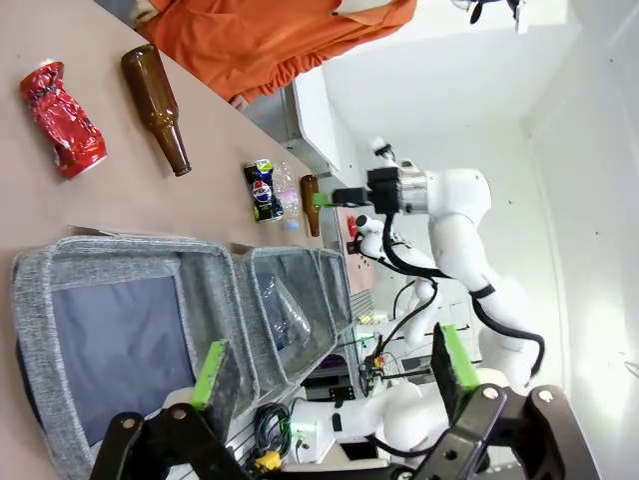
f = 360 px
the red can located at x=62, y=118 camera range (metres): 0.273
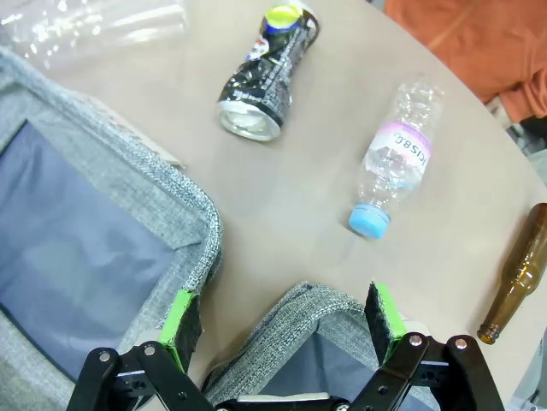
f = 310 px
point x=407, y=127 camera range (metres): 0.243
